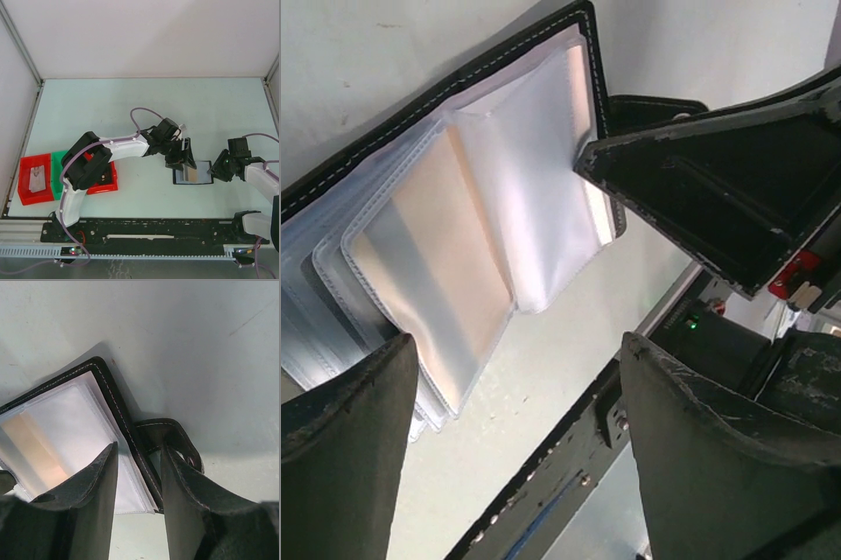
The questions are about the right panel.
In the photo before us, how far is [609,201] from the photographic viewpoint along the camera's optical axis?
0.224 metres

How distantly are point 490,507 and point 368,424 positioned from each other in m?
0.221

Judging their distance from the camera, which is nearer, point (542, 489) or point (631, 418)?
point (631, 418)

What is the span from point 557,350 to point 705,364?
143 millimetres

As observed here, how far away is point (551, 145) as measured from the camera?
0.183m

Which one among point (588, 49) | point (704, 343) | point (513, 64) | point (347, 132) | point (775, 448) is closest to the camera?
point (775, 448)

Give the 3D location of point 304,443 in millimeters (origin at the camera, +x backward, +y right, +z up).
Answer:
(-70, -37, -24)

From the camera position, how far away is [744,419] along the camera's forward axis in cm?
8.4

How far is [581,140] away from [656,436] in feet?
0.408

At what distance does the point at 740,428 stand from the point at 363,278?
0.315 ft

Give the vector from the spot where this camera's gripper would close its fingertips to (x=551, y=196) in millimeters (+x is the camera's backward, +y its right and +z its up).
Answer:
(-45, 9, 51)

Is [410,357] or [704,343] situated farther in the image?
[704,343]

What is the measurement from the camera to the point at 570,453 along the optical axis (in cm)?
34.9

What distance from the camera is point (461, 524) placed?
0.894ft

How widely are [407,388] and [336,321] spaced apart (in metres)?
0.027

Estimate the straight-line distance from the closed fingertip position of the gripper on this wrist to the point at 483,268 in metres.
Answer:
0.038

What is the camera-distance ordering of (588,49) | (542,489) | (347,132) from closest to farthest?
(347,132) → (588,49) → (542,489)

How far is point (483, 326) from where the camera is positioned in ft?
0.603

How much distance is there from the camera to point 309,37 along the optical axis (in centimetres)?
11.0

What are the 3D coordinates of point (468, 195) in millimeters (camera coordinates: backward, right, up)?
(-159, -30, 27)

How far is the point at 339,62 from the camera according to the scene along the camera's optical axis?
0.118 metres

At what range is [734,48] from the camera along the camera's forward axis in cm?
29.0

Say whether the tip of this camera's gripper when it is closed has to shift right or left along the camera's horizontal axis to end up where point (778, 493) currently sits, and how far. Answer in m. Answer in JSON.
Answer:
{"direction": "right", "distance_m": 0.038}

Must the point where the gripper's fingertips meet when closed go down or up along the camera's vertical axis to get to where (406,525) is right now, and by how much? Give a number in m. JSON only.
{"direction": "down", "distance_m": 0.097}

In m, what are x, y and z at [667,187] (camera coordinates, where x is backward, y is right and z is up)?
(-0.186, 0.038, 0.034)

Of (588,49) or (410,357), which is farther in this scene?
(588,49)

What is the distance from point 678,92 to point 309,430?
0.241 metres
